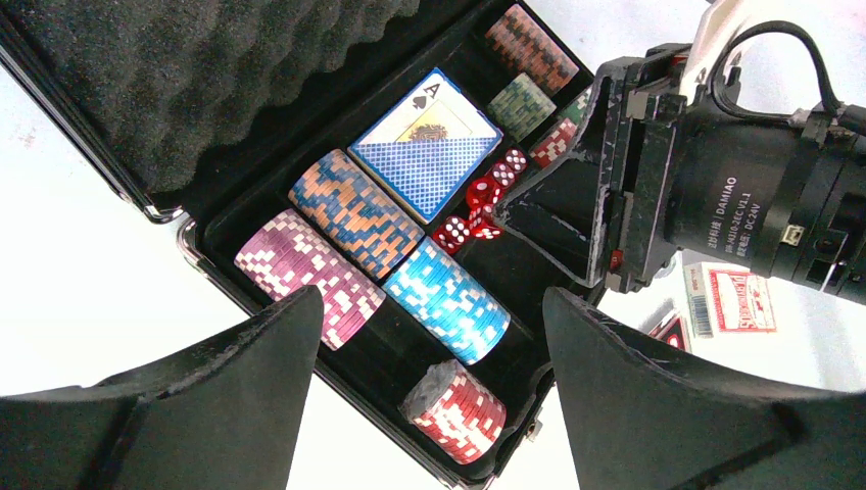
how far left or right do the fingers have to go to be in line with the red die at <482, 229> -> Right: 0.032m.
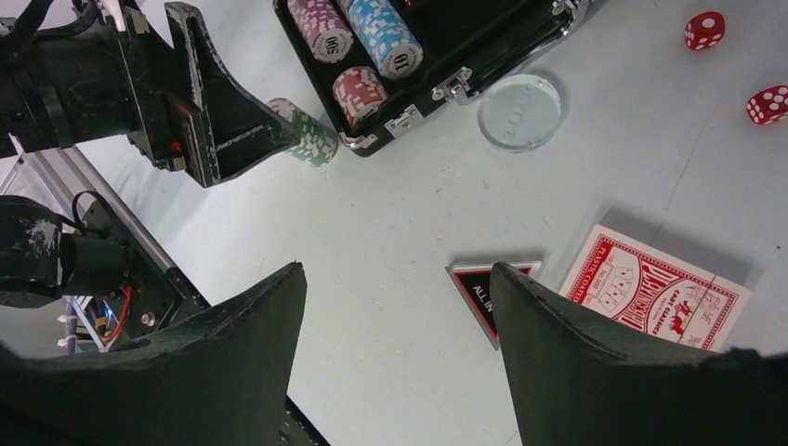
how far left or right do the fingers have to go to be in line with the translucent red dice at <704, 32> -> Right: 0.206m.
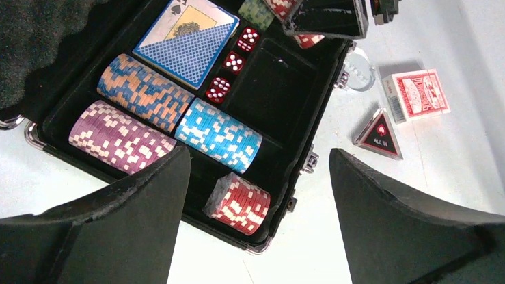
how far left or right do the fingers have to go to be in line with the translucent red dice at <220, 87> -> Left: 0.036m.
